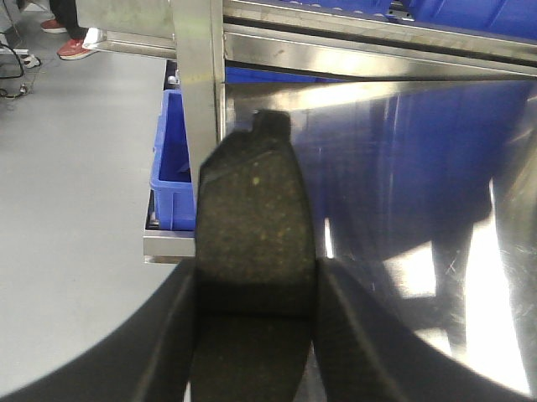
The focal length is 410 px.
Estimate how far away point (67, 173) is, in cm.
160.6
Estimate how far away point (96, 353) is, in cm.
7.4
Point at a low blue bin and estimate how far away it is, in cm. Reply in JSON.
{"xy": [181, 198], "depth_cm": 89.3}
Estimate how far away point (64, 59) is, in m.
2.151
